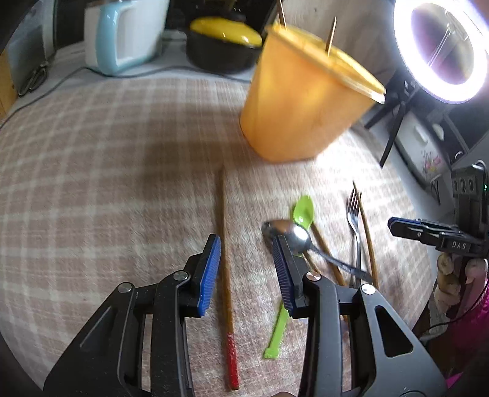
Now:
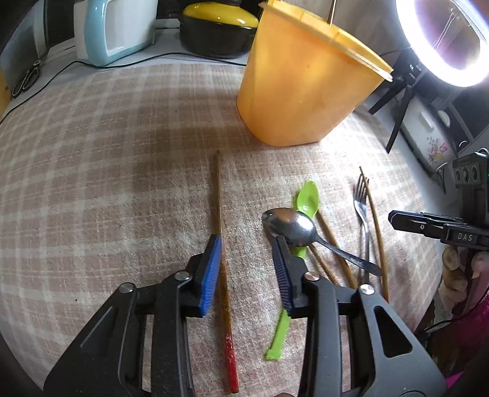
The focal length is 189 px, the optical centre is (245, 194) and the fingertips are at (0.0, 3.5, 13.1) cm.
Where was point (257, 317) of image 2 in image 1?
[256, 317]
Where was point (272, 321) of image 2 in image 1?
[270, 321]
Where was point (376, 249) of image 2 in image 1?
[367, 258]
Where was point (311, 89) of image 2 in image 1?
[310, 111]
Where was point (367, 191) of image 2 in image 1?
[360, 204]
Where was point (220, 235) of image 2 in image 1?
[223, 242]
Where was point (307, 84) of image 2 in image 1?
[306, 106]
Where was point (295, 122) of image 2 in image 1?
[294, 139]
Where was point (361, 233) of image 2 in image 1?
[353, 243]
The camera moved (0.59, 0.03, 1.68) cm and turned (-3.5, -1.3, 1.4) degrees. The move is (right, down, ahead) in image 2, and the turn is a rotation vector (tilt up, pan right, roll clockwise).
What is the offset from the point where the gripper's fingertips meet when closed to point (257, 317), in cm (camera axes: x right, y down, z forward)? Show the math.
In image 1: (256, 317)
Lens distortion: too large to triangulate
Depth ≈ 12.7 cm
Right of the camera ≈ 1.0 cm
Down from the camera ≈ 9.8 cm
Offset = (right, down, depth) - fingertips = (1.0, 9.8, 12.7) - (0.0, 3.5, 13.1) = (1.0, 6.3, -0.4) cm
Between the fingers? no
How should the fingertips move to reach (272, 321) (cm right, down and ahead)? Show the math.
In image 1: (270, 321)
Lens distortion: too large to triangulate
Depth ≈ 12.8 cm
Right of the camera ≈ 2.2 cm
Down from the camera ≈ 10.4 cm
Offset = (right, down, depth) - fingertips = (2.2, 10.4, 12.8) - (0.0, 3.5, 13.1) = (2.2, 6.9, -0.3) cm
Between the fingers? no
